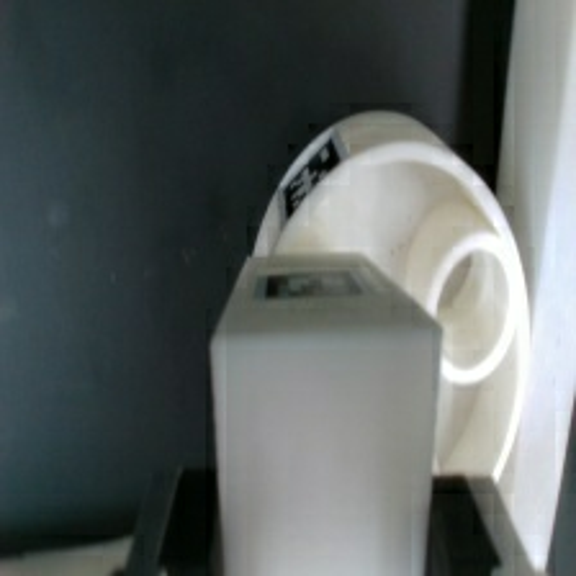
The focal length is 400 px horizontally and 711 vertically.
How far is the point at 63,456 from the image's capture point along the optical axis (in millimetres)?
170

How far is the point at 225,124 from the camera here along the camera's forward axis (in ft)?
0.48

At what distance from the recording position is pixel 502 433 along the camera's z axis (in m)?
0.15

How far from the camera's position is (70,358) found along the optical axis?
6.33 inches

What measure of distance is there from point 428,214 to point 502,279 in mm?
27

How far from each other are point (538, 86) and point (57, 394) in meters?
0.19

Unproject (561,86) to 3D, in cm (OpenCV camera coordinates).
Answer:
(8.4, -3.5, 12.6)

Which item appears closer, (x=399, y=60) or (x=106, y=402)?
(x=399, y=60)

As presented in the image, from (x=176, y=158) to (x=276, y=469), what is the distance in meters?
0.10

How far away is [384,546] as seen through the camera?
2.93 inches

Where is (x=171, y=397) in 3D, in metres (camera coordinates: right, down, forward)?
(-0.050, 0.027, 0.169)

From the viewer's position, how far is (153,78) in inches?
5.51

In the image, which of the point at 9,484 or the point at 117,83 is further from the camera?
the point at 9,484

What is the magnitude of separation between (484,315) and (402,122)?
0.159 feet

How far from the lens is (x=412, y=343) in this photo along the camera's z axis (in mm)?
67

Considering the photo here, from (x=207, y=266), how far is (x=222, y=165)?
0.92 inches

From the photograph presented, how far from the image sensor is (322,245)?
147mm

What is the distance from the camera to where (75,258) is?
15.2 centimetres

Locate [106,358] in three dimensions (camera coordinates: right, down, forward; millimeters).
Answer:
(-74, 17, 162)

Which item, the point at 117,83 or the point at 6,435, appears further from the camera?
the point at 6,435

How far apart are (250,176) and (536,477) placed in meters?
0.13
